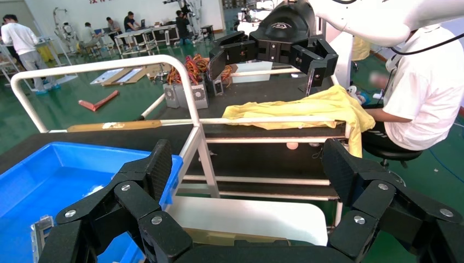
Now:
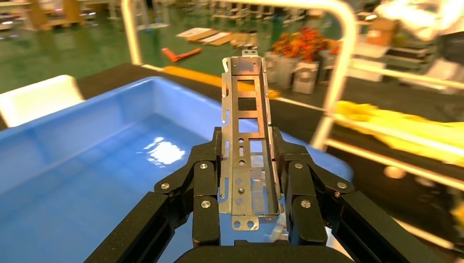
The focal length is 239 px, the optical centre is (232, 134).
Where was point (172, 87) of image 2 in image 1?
[67, 146]
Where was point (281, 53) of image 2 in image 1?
[174, 83]
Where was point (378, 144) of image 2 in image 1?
[257, 130]
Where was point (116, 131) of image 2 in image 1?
[32, 189]
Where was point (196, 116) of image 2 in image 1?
[91, 159]
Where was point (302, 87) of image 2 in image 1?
[200, 104]
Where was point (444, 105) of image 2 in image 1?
[302, 85]
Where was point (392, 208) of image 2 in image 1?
[294, 172]
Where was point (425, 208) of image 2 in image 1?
[316, 163]
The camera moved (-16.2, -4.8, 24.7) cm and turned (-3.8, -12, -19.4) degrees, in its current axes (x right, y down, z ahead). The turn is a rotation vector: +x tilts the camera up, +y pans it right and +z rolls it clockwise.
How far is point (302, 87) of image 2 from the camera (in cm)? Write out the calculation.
Same point in image 1: (200, 104)
Lens distortion: small
Without the rotation = (200, 104) rotated by (3.8, 12, 19.4) degrees = (264, 87)
Parallax in x = 264 − 302 = -38 px
Pixels from centre = 264 − 232 = 32 px
Depth = (focal length × move right − pixels from centre × move ahead) ÷ parallax = (239 × (-16.2) − 32 × 24.7) ÷ (-38) = (-3871.8 − 790.4) ÷ (-38) = -4662.2 ÷ (-38) = 122.7 cm
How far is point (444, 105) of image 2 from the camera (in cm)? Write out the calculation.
Same point in image 1: (302, 85)
Lens distortion: small
Without the rotation = (302, 85) rotated by (3.8, 12, 19.4) degrees = (378, 101)
Parallax in x = 378 − 444 = -66 px
Pixels from centre = 378 − 232 = 146 px
Depth = (focal length × move right − pixels from centre × move ahead) ÷ parallax = (239 × (-16.2) − 146 × 24.7) ÷ (-66) = (-3871.8 − 3606.2) ÷ (-66) = -7478 ÷ (-66) = 113.3 cm
